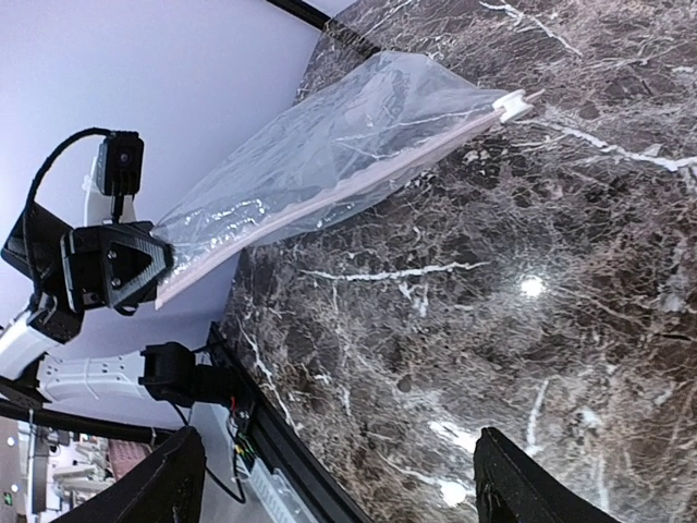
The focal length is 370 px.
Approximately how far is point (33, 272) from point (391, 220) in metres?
0.36

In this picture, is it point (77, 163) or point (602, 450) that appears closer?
point (602, 450)

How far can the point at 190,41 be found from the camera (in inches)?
24.53

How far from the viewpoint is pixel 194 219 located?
23.0 centimetres

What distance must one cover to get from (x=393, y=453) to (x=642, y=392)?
200mm

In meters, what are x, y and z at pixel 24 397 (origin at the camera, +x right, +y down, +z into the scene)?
(-0.479, 0.206, 0.403)

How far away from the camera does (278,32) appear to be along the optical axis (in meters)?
0.71

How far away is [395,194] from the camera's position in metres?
0.37

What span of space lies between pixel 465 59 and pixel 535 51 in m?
0.09

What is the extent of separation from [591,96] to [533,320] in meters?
0.17

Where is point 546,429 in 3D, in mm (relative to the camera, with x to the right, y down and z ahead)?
(128, 103, 189)

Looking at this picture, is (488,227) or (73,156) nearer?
(488,227)

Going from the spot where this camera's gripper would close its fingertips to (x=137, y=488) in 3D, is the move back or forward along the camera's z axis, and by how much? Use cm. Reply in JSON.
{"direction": "back", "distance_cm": 3.3}

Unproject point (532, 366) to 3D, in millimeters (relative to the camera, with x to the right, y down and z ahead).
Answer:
(124, 67, 211)

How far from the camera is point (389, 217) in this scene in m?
0.37

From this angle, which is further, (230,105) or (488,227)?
(230,105)

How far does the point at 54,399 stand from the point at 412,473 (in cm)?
53.6

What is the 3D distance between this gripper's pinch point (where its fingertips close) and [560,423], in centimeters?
16.7

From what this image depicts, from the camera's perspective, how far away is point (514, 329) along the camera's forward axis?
0.23 m

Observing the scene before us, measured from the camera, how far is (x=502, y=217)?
0.853 feet

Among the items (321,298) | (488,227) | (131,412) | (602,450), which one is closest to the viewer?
(602,450)

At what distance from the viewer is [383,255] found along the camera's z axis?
36.3cm

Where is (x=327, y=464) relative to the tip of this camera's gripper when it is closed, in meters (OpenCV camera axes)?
(-0.012, 0.155, 0.250)

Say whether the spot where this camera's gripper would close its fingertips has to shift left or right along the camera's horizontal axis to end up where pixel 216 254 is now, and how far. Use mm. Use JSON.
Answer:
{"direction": "left", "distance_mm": 69}

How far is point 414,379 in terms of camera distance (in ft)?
0.95

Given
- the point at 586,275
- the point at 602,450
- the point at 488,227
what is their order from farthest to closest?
1. the point at 488,227
2. the point at 586,275
3. the point at 602,450

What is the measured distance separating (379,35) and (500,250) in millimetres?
413
